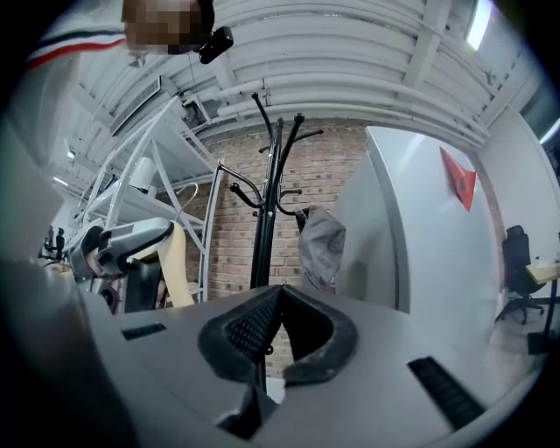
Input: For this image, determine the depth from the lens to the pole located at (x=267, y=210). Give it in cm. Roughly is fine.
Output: 36 cm
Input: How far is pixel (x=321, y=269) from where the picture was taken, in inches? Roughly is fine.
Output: 10 in
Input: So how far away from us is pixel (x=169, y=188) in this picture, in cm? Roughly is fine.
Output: 54 cm
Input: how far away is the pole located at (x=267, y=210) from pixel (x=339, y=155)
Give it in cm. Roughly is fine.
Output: 93 cm
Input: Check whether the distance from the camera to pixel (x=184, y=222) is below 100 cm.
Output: Yes
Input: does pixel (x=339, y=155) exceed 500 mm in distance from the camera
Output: Yes
